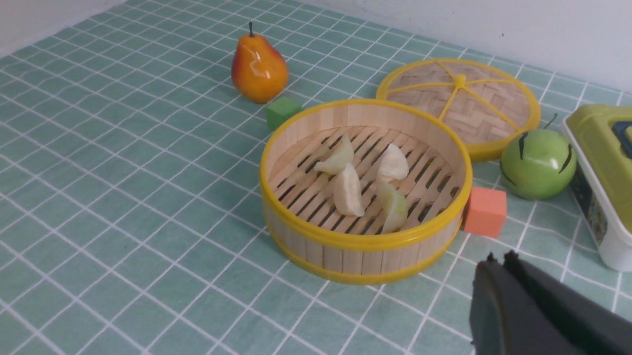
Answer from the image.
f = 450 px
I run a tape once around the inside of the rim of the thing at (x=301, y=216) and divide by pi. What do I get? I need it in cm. 21.1
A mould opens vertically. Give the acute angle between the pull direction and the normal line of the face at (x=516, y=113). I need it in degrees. 7
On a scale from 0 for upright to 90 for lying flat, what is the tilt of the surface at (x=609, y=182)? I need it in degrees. 29
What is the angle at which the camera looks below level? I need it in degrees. 44
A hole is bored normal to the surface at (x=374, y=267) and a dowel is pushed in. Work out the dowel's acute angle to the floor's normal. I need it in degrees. 89
